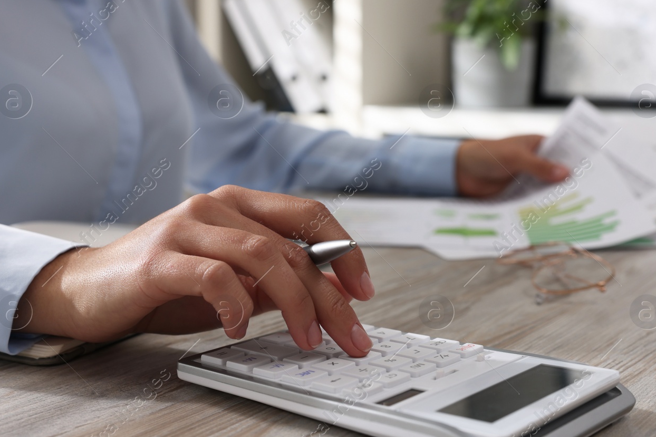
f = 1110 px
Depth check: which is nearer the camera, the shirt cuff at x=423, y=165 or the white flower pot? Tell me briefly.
That would be the shirt cuff.
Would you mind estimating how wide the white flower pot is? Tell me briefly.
Looks like 0.13 m.
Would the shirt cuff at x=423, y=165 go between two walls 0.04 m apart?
Nope.
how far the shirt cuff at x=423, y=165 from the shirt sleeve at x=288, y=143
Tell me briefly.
Just about 0.18 m.
